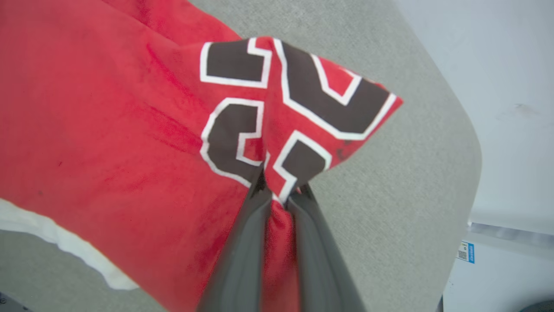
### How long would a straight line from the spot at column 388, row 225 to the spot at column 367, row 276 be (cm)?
5.9 centimetres

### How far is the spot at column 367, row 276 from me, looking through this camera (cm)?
22.0 centimetres

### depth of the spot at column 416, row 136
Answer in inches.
10.7 inches

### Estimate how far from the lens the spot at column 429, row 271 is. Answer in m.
0.270 metres

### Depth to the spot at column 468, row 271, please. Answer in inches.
29.7 inches

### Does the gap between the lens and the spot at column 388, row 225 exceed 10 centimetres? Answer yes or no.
yes

